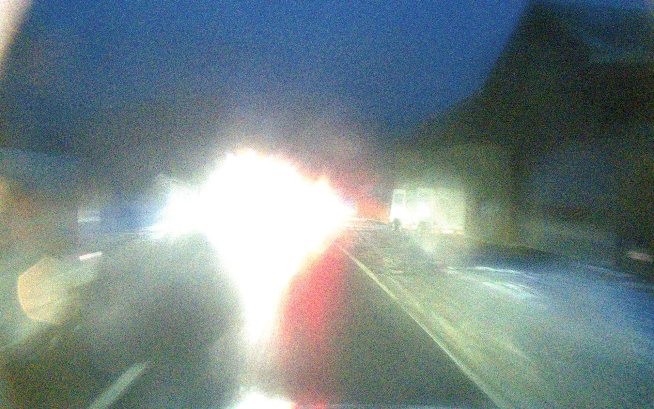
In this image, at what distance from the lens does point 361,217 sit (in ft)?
161

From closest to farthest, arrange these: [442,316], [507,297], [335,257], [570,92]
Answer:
[442,316]
[507,297]
[335,257]
[570,92]

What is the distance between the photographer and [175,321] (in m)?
7.01

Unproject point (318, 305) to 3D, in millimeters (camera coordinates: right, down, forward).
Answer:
(-195, 1465, 8103)

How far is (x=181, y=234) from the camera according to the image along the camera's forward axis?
23582 millimetres

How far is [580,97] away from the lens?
18.2 m

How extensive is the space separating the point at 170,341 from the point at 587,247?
16.3 metres

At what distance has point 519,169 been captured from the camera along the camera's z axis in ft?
75.3

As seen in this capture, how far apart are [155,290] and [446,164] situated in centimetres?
2338

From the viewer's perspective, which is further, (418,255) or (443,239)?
(443,239)

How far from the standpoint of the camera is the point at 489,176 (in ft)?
81.6

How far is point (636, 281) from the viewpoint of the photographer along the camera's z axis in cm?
1048

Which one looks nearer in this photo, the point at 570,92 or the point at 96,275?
the point at 96,275

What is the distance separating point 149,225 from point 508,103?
19.8 m

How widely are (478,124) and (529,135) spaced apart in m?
4.88

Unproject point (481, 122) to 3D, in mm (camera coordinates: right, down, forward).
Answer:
(6988, -3508, 25745)

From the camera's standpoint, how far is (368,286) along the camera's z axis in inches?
393

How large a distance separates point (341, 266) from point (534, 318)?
655 cm

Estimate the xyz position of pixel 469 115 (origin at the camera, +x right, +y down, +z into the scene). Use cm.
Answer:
(676, -401, 2703)

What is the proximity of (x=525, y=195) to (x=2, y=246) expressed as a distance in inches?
843

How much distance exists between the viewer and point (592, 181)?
60.7ft

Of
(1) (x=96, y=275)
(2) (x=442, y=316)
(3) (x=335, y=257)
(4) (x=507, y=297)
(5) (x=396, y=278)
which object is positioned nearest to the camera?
(1) (x=96, y=275)

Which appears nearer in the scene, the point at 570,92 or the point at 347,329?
the point at 347,329
